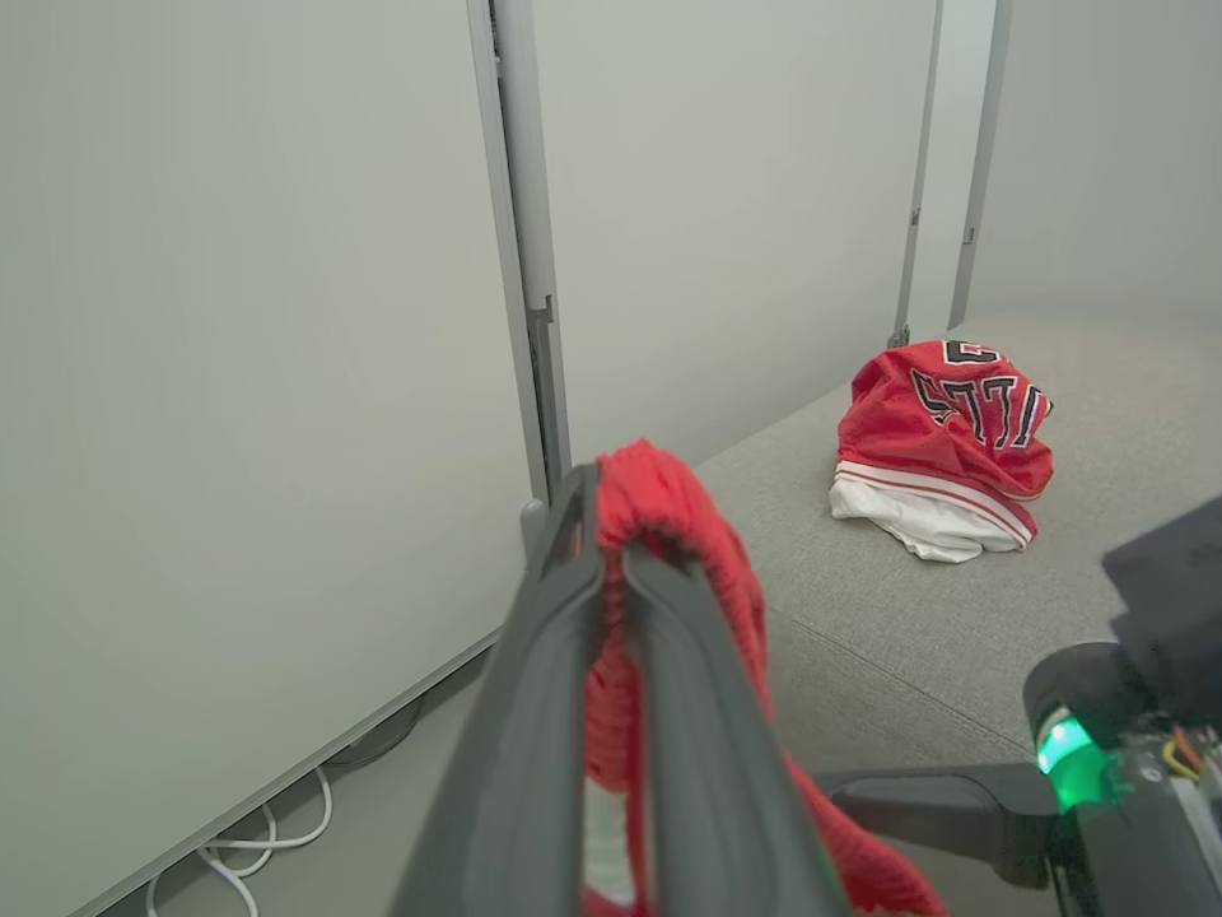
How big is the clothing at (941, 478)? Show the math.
Actual span ≈ 18.0 cm
Opposite edges: (931, 558), (959, 342)
Span in pixels = √((959 - 931)² + (558 - 342)²) = 218 px
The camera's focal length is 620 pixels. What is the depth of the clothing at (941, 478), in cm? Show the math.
Distance from the camera = focal length × actual span / span in pixels = 620 × 18.0 / 218 = 51.2 cm
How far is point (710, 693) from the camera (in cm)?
6.5
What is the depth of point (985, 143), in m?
1.23
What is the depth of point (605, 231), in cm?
78.8
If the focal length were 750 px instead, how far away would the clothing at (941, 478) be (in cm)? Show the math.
Distance from the camera = focal length × actual span / span in pixels = 750 × 18.0 / 218 = 61.9 cm
